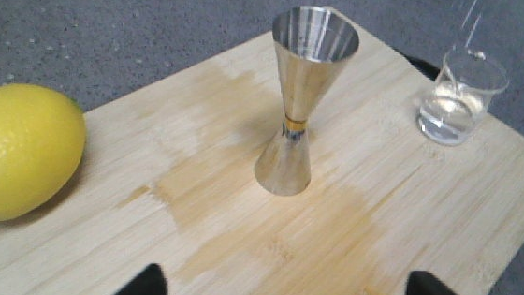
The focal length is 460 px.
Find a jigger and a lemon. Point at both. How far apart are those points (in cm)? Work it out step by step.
Jigger: at (299, 99), depth ≈ 26.2 cm
Lemon: at (26, 149), depth ≈ 24.1 cm
Difference across the image ≈ 14.5 cm
Depth difference = 26.2 - 24.1 = 2.1 cm
Total distance = √(difference across the image² + depth difference²) = √(14.5² + 2.1²) = 14.7 cm
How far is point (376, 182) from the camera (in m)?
0.343
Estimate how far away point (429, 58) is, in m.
0.494
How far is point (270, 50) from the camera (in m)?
0.423
